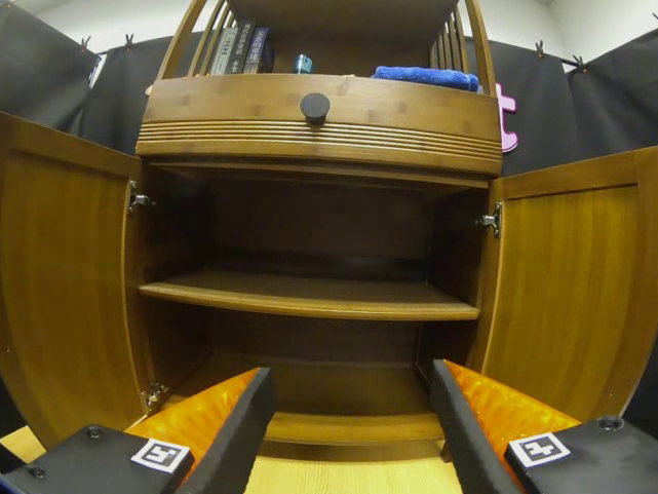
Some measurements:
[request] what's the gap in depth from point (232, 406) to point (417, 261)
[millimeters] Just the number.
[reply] 753
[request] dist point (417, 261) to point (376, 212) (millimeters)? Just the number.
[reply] 188
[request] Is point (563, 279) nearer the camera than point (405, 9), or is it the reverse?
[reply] point (563, 279)
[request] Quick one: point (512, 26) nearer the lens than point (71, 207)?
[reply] no
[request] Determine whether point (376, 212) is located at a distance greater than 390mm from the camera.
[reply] yes
